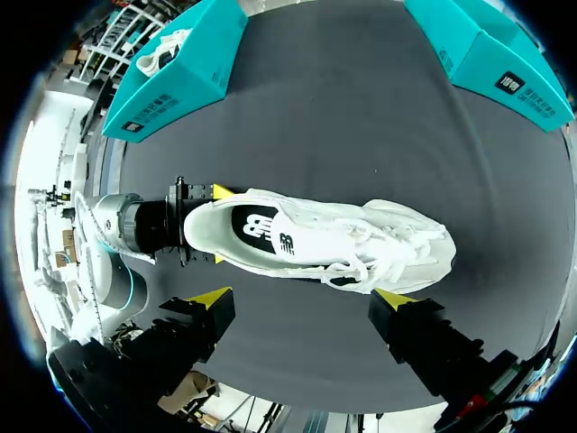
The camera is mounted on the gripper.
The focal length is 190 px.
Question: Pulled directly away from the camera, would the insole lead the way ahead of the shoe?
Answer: yes

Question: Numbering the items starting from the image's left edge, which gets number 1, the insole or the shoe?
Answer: the insole

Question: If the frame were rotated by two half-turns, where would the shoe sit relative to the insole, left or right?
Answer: right

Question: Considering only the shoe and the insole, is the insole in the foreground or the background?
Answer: the background

